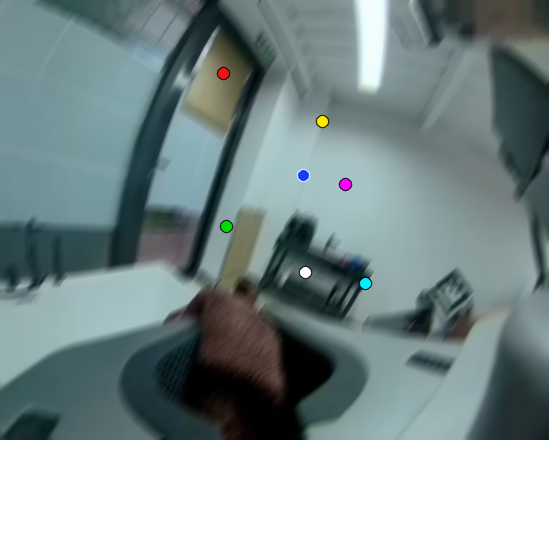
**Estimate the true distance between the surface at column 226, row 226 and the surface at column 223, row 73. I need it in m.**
1.42m

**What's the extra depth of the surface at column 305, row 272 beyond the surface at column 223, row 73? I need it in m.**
0.85m

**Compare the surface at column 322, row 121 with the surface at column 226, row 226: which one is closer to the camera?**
The surface at column 226, row 226

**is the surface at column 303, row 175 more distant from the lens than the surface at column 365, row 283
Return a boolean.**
True

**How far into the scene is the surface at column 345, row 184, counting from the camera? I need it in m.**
2.05m

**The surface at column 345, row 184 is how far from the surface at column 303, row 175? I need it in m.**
0.52m

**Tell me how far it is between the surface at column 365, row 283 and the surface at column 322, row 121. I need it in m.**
1.88m

